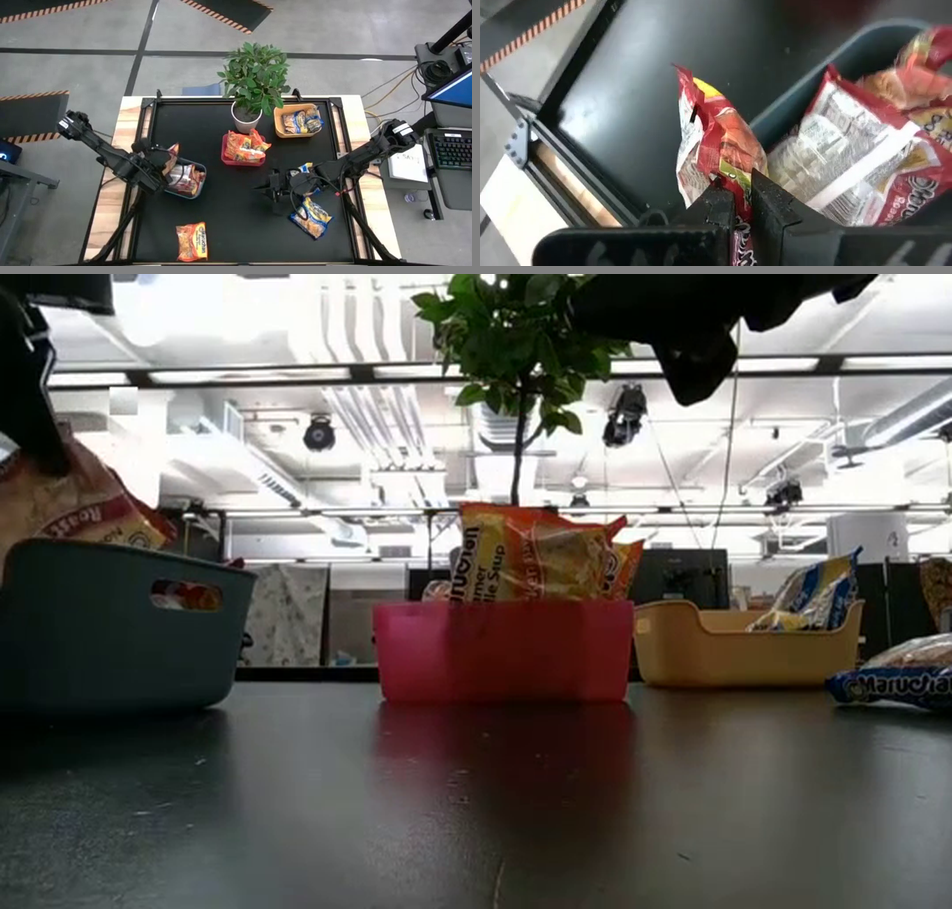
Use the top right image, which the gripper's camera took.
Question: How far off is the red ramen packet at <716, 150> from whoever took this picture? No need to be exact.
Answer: 10 centimetres

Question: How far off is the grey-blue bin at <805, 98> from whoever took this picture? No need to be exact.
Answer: 20 centimetres

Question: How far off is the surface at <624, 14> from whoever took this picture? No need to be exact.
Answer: 37 centimetres

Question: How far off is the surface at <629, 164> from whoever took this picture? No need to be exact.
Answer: 32 centimetres

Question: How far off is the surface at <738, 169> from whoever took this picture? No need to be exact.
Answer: 10 centimetres

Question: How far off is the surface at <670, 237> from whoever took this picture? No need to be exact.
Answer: 4 centimetres

